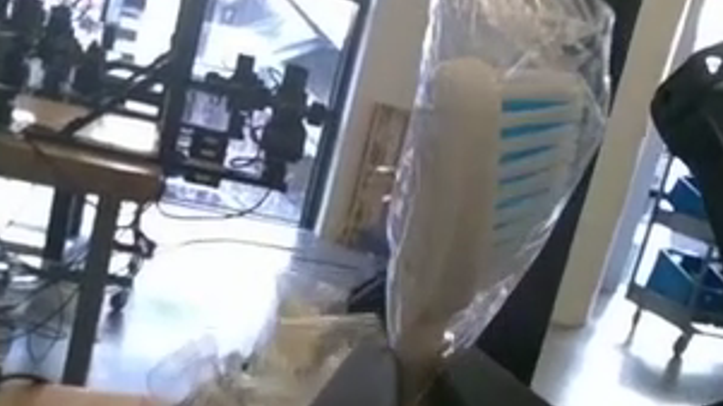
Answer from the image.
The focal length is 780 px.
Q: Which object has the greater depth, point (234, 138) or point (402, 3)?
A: Point (402, 3), it's more distant.
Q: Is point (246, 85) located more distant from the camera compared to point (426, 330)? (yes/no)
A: yes
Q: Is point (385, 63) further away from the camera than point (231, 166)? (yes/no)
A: yes
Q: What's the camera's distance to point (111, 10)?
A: The depth is 3.79m.
